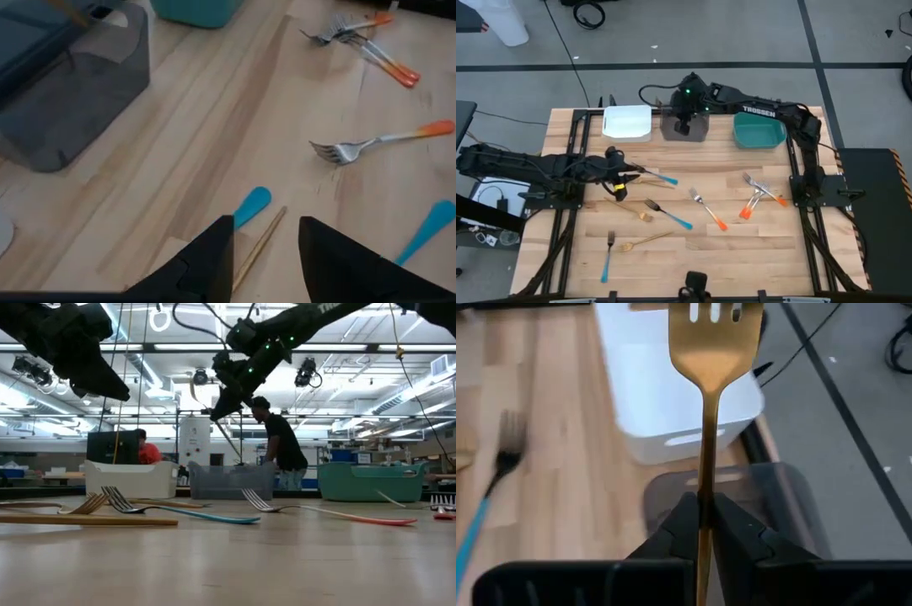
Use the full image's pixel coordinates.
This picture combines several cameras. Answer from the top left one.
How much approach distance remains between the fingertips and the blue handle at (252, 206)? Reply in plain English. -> Along the gripper's pointing direction, the blue handle at (252, 206) lies ahead of the fingertips by 7.0 inches.
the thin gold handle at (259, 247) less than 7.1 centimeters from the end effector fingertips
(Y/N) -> N.
